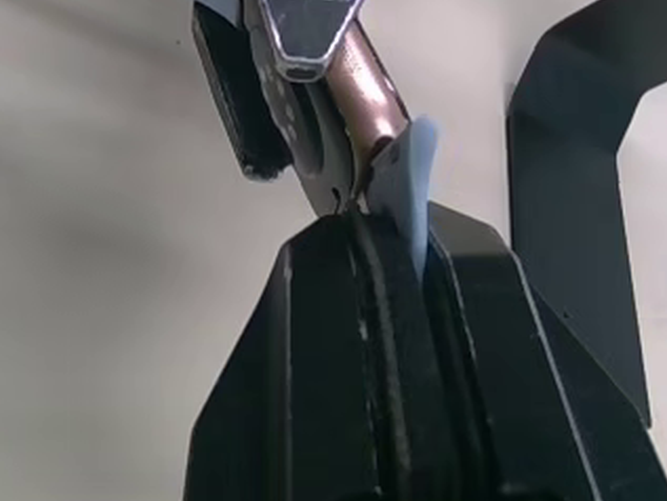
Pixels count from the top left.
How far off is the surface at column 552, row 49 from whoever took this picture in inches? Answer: Around 10.4 in.
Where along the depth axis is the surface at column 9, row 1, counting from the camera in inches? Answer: Around 6.4 in.
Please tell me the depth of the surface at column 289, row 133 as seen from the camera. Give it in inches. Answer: Around 3.9 in.
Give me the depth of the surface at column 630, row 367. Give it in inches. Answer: Around 10.0 in.
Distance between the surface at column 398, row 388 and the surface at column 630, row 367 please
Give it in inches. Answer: Around 8.2 in.
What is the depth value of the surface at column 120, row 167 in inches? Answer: Around 6.6 in.
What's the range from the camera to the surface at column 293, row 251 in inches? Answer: Around 3.0 in.
